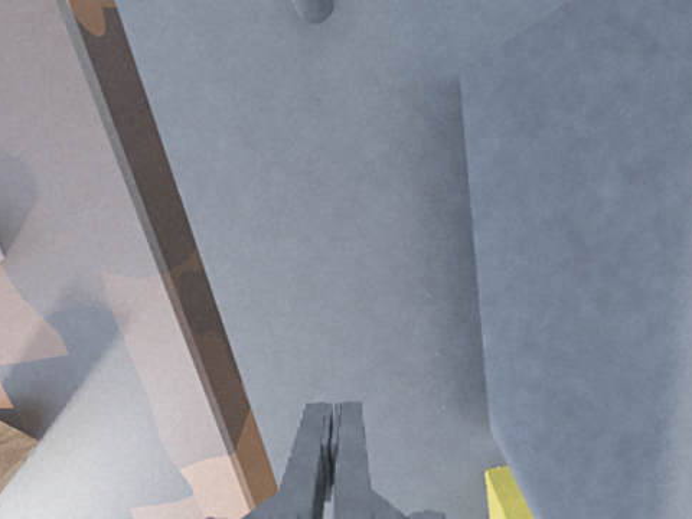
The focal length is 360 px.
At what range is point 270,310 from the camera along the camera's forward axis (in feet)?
3.386

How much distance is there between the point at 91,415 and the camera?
143 millimetres

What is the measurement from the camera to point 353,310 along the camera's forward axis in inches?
40.54

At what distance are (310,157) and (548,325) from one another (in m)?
0.645

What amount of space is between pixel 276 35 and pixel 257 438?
88.6 centimetres

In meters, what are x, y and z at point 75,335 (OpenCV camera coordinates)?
(-0.095, 0.027, 0.133)

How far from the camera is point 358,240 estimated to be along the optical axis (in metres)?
0.966

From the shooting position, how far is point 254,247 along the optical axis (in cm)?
97.6

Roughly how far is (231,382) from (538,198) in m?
0.569

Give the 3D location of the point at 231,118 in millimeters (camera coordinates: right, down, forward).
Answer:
(-272, -337, 880)

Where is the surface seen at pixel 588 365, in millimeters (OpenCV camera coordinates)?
(357, 155, 507)

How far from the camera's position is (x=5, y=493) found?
0.508ft

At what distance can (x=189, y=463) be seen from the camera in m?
0.150

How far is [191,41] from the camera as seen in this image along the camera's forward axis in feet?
2.728

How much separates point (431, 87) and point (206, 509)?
2.970ft

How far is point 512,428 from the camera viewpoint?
920 mm
